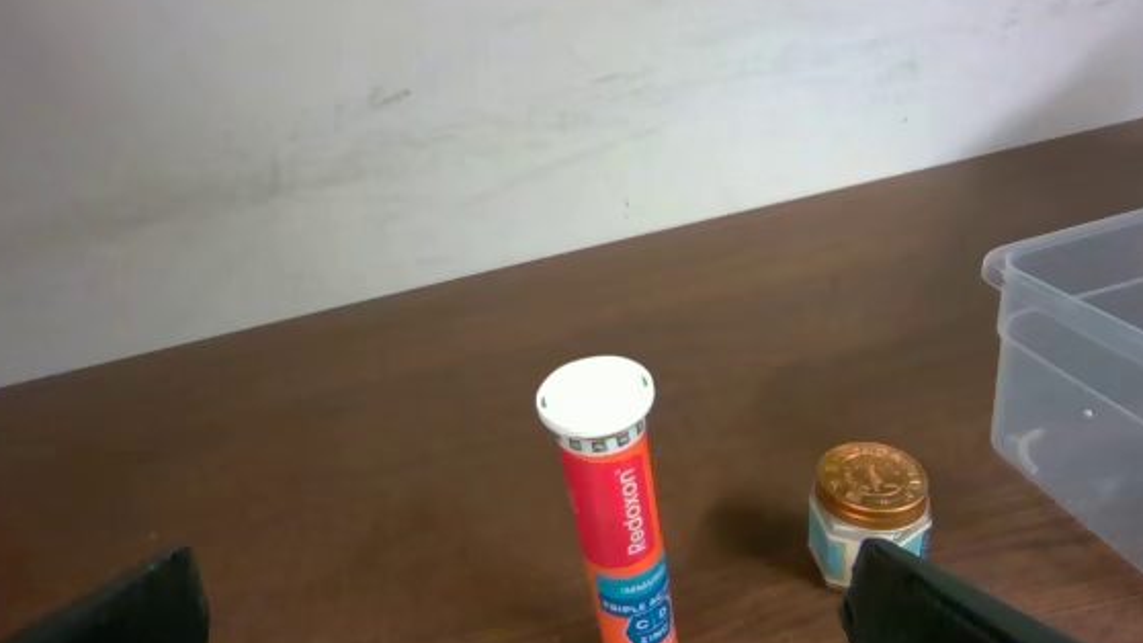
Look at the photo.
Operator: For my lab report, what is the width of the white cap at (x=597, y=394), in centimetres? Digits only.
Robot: 3.2
